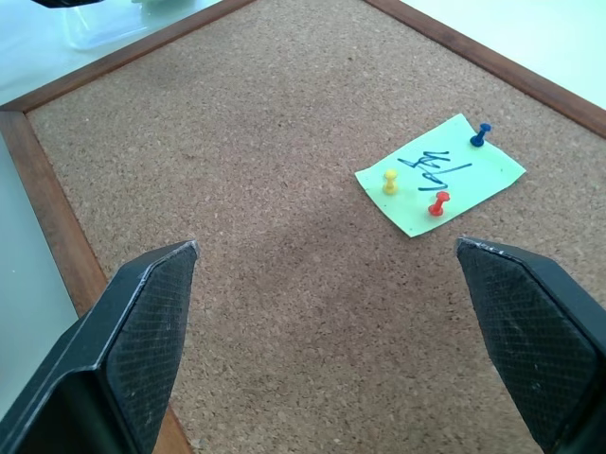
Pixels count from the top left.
[INFO] the surface at [266, 311] camera range: 17.7 centimeters.
[INFO] spatial distance the surface at [19, 180] to the surface at [136, 225]: 10.4 centimeters.
[INFO] further back: the surface at [19, 180] or the surface at [366, 206]: The surface at [19, 180].
[INFO] distance camera to the surface at [550, 179]: 19.8 centimeters.
[INFO] camera range to the surface at [475, 183]: 20.0 centimeters.
[INFO] the surface at [136, 225] observed depth: 20.9 centimeters.
